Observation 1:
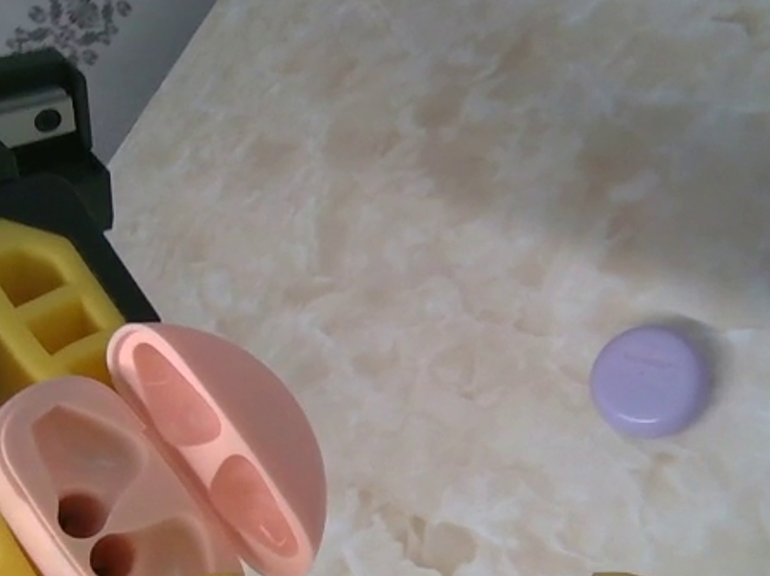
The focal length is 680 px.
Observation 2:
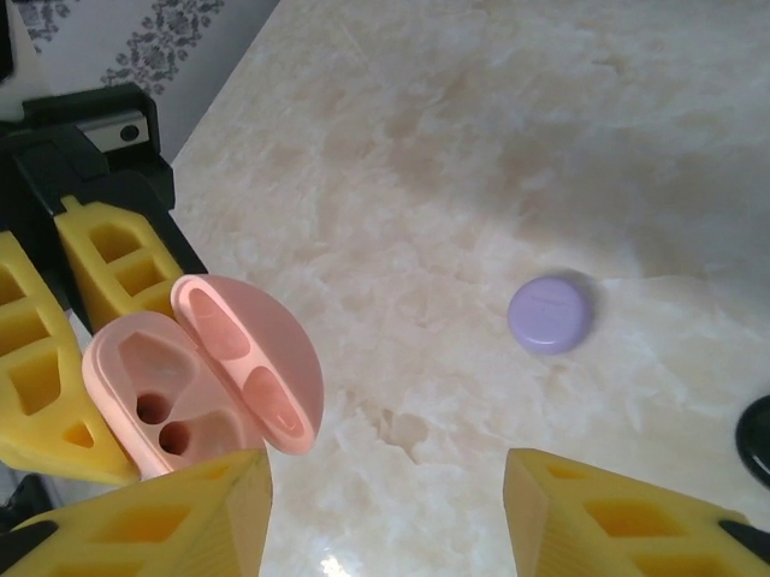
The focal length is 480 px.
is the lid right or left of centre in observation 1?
left
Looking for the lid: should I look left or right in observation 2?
left
